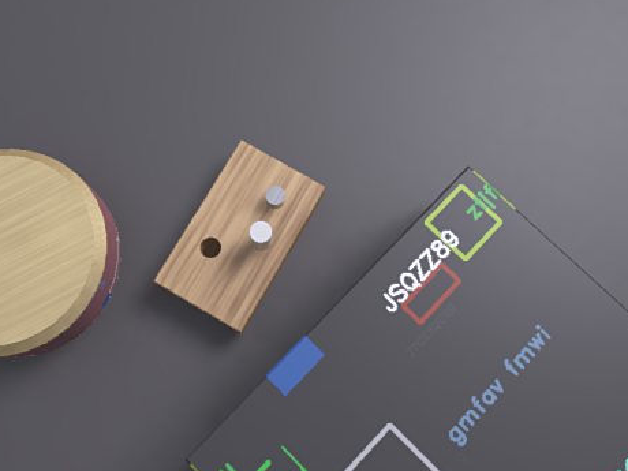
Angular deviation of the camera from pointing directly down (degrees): 11 deg
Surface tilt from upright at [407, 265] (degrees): 90 deg
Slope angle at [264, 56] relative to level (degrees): 0 deg
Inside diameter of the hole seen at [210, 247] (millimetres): 9 millimetres
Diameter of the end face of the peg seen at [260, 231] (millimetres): 9 millimetres
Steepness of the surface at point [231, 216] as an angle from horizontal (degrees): 0 deg
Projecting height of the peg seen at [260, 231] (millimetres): 22 millimetres
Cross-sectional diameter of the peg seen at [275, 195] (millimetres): 8 millimetres
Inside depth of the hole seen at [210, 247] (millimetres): 15 millimetres
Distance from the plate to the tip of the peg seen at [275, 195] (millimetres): 8 millimetres
